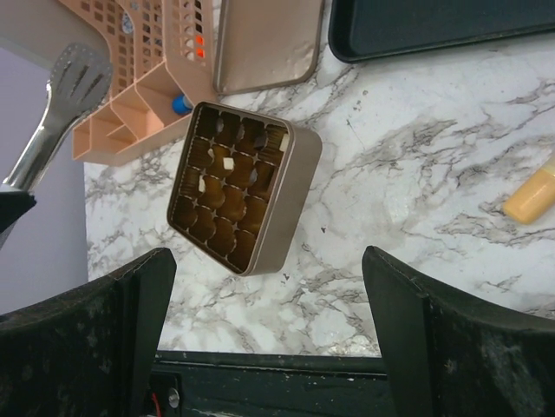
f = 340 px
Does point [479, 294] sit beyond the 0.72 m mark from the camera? No.
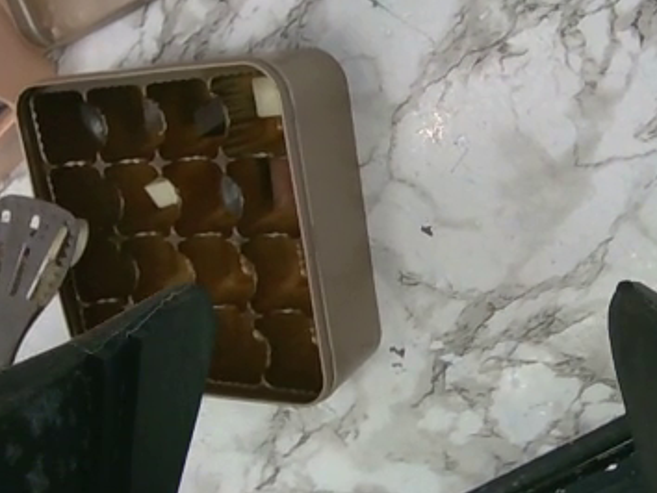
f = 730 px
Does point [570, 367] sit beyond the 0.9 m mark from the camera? No.
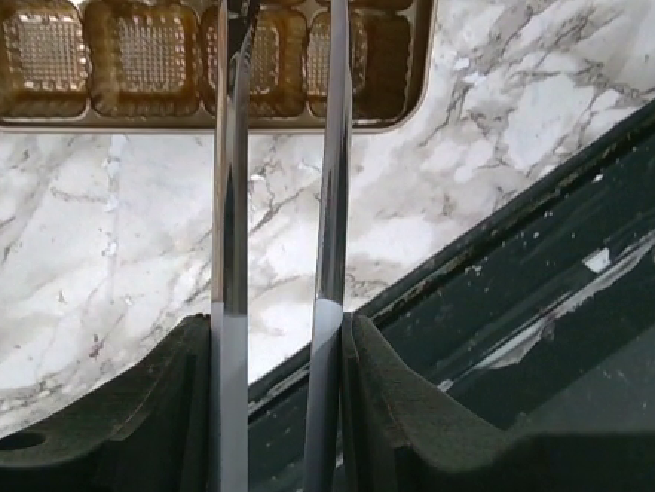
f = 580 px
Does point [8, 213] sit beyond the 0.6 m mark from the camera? No.
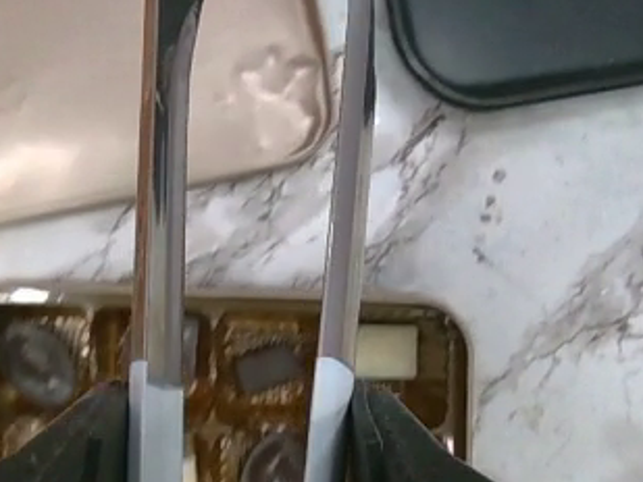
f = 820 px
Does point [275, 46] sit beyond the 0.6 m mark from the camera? No.
